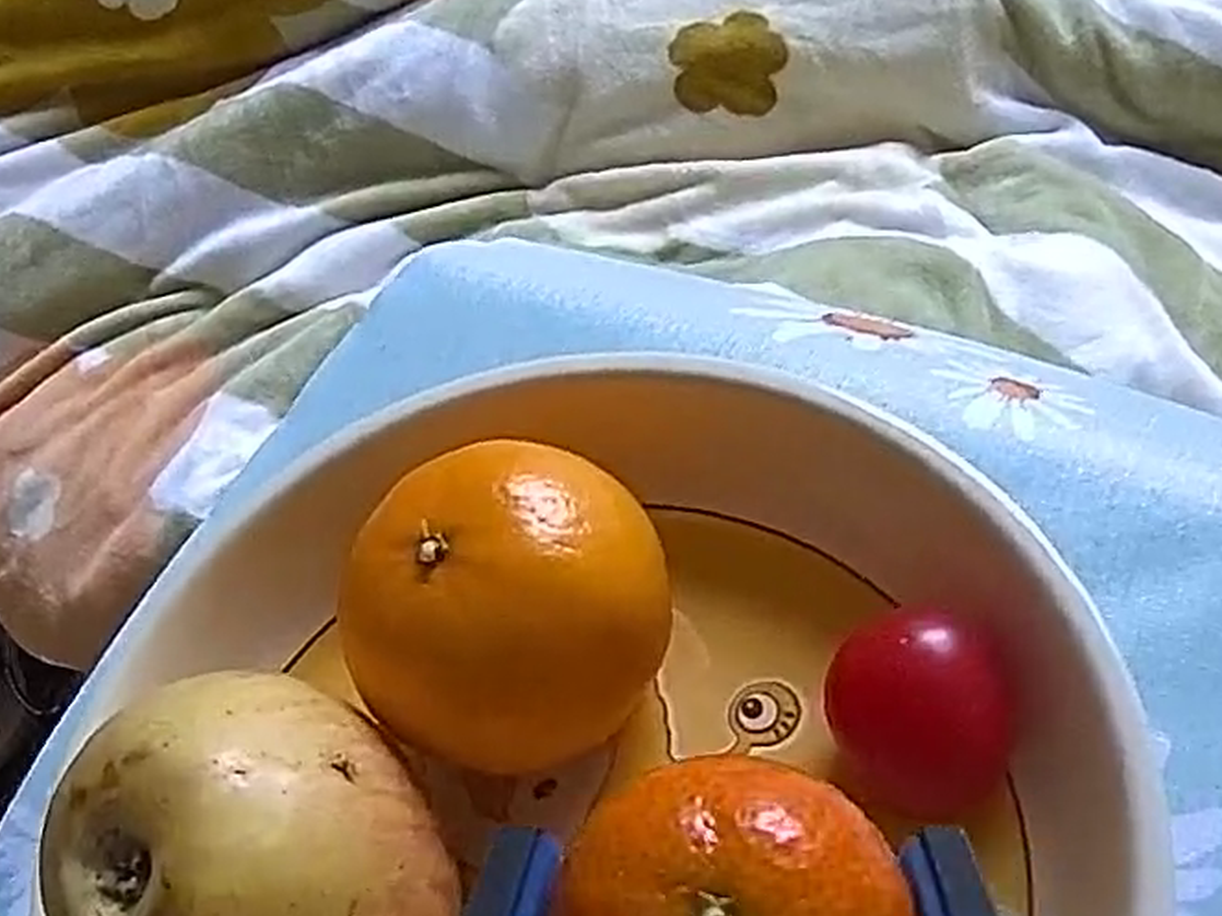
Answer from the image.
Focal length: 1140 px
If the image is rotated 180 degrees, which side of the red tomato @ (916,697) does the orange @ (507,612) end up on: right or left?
right
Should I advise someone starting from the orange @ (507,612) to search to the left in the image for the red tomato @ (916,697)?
no
